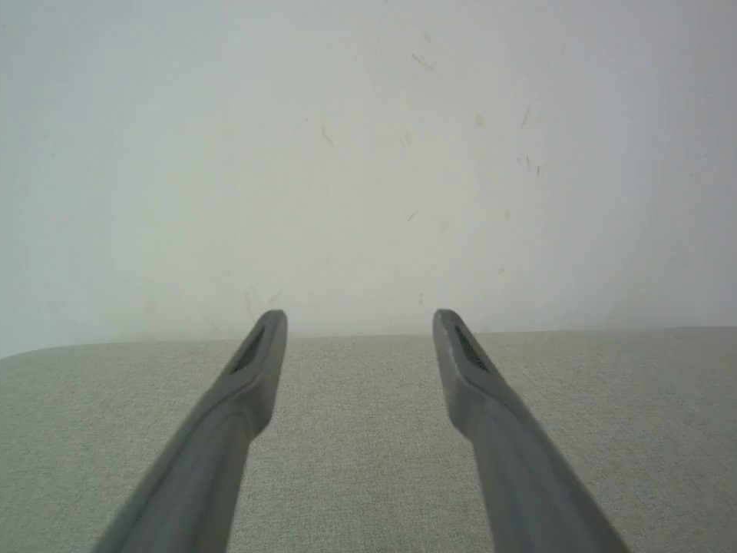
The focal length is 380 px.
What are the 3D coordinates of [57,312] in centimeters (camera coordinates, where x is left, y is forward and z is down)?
(45.9, 55.2, 5.3)

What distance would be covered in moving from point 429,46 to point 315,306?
0.384 metres

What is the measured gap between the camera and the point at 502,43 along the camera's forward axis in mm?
448

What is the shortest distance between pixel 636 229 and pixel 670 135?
0.464 ft

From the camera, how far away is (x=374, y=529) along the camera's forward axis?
8.69 inches

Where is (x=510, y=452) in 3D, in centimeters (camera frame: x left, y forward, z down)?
(-2.3, 6.2, 2.9)

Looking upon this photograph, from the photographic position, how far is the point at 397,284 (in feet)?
1.894

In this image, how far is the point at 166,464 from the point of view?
0.200 ft

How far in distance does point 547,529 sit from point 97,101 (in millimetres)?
578

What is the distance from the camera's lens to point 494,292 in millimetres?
599

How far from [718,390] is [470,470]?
0.261m

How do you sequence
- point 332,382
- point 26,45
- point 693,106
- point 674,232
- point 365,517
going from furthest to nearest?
point 674,232 → point 693,106 → point 26,45 → point 332,382 → point 365,517

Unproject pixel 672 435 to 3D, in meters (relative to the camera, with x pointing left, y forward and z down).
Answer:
(-0.235, 0.284, 0.123)

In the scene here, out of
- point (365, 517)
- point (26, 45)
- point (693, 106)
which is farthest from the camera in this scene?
point (693, 106)

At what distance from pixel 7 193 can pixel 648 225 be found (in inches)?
35.93

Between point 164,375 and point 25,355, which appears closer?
point 164,375

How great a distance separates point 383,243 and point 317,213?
104 millimetres

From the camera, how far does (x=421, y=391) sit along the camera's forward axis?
33.9 centimetres

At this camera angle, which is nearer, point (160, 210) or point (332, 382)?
point (332, 382)

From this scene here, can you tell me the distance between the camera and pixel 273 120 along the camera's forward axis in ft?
1.528

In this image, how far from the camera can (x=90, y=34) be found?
0.411 m

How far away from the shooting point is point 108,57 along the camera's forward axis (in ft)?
1.386
